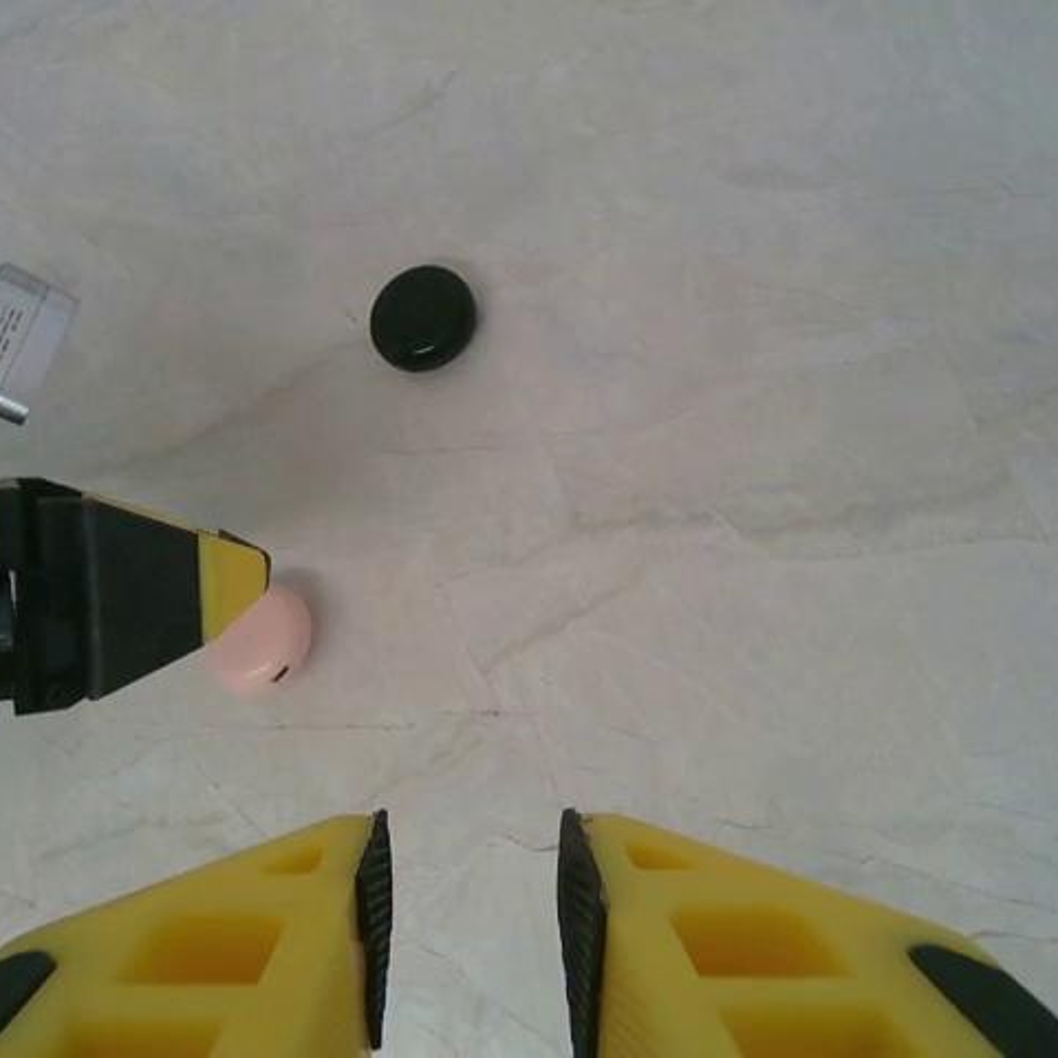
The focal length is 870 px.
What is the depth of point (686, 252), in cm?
36.5
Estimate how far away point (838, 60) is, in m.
0.364
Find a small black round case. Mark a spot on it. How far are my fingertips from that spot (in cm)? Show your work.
Where the fingertips would meet: at (472, 858), depth ≈ 9.3 cm
Small black round case: at (424, 320), depth ≈ 38.1 cm
Ahead = object depth - fingertip depth = 38.1 - 9.3 = 28.8 cm
Right of the fingertips ≈ -1.7 cm
Down from the fingertips ≈ -12.8 cm
Distance = sqrt(ahead^2 + right^2 + down^2) = sqrt(28.8^2 + (-1.7)^2 + (-12.8)^2) = 31.6 cm
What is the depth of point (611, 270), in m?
0.375
